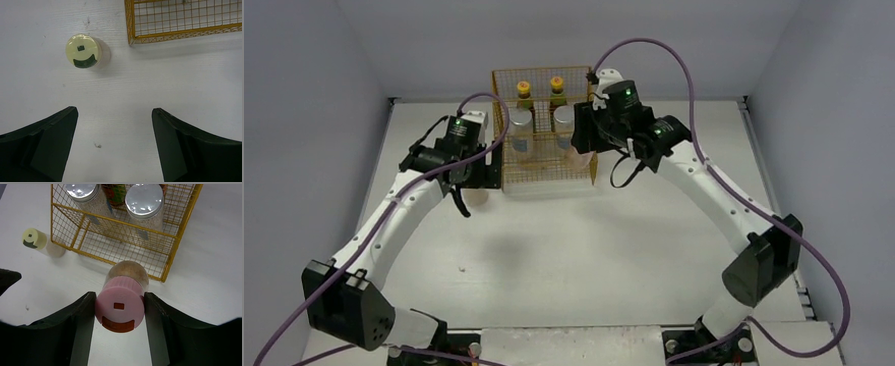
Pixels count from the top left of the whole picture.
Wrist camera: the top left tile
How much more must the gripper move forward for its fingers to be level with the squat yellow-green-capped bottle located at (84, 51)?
9 cm
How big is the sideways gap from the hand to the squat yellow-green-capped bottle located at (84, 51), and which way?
4 cm left
